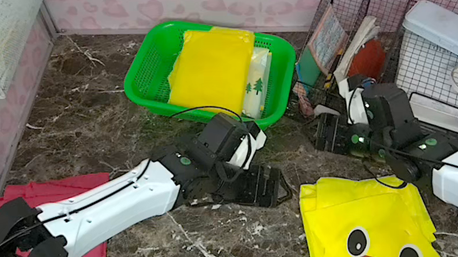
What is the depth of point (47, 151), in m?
1.00
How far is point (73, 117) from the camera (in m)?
1.06
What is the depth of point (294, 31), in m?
1.24
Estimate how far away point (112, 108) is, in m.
1.08
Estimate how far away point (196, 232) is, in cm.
87.5
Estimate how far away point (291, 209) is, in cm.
90.2
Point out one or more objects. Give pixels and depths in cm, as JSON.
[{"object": "colourful picture book", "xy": [327, 40], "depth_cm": 110.5}]
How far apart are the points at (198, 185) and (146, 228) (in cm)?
33.6
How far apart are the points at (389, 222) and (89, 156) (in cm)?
65.8
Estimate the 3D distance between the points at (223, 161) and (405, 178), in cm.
26.7
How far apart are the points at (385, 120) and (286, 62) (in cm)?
41.6
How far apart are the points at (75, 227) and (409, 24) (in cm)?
76.1
